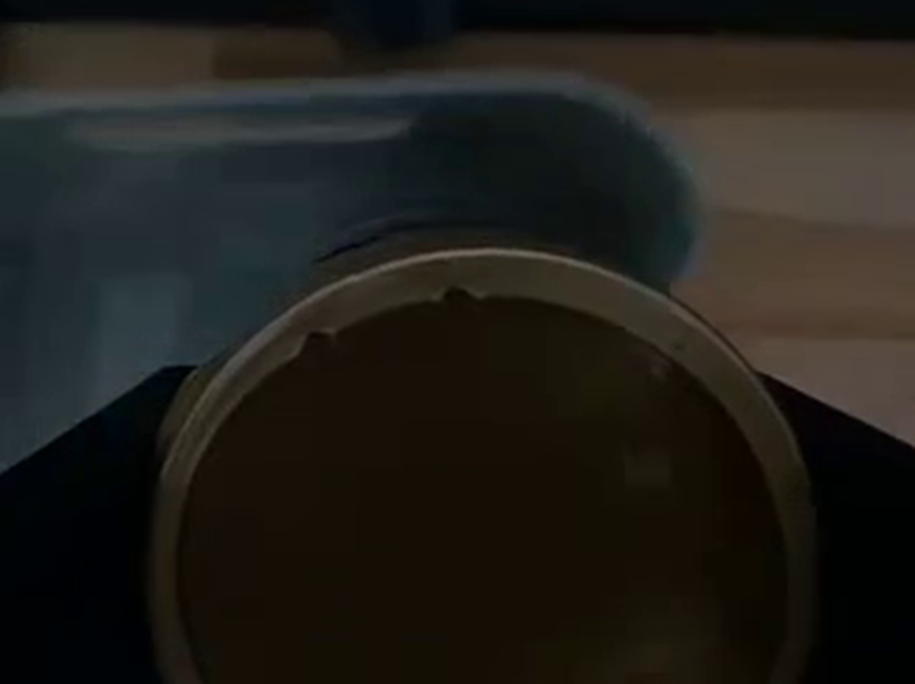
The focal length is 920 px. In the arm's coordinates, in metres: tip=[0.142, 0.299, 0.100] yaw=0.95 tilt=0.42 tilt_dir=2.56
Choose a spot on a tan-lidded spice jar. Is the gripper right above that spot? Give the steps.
Tan-lidded spice jar: at (482, 508)
Spot straight below the gripper: (445, 416)
Offset right in the picture ≈ 0.001 m
Offset up in the picture ≈ -0.005 m
Picture right, in the arm's axes = (cos(yaw), sin(yaw)) = (cos(0.95), sin(0.95)) = (0.582, 0.813)
Picture up, in the arm's axes = (-sin(yaw), cos(yaw)) = (-0.813, 0.582)
Move = offset right × picture right + offset up × picture up = 0.001 × (0.582, 0.813) + (-0.005) × (-0.813, 0.582) = (0.005, -0.002) m
Target = tip + move = (0.142, 0.299) + (0.005, -0.002) = (0.147, 0.297) m
Distance to move = √(0.005² + (-0.002)²) = 0.005 m
Lined up (within 0.02 m)? 0.005 < 0.02, so yes
